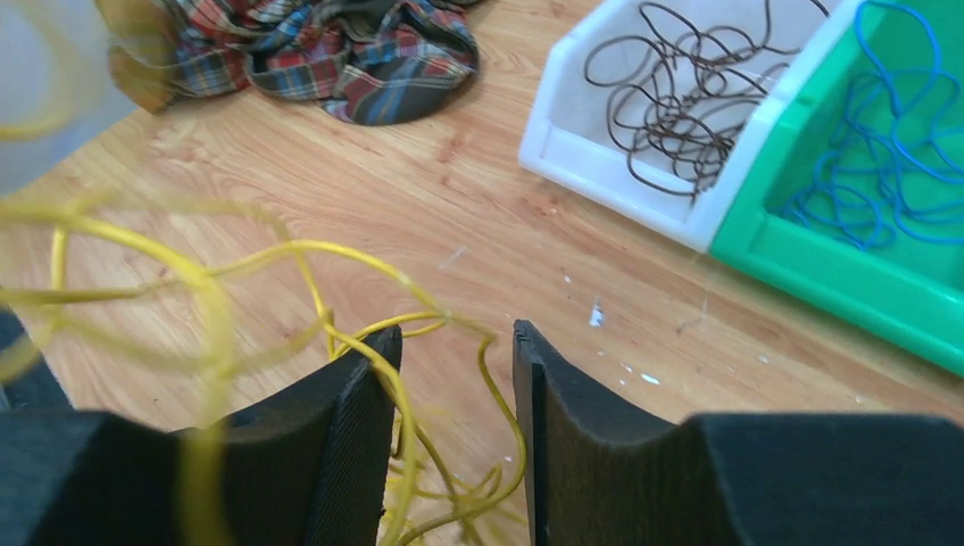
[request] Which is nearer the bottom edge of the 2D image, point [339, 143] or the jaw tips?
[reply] the jaw tips
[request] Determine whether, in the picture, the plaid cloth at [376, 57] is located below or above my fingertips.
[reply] above
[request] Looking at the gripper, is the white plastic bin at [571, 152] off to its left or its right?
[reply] right
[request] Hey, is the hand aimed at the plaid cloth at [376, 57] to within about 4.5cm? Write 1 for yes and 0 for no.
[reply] 0
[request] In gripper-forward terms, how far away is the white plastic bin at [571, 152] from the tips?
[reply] around 14.6cm
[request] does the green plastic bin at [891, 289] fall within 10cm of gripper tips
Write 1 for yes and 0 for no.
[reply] 0
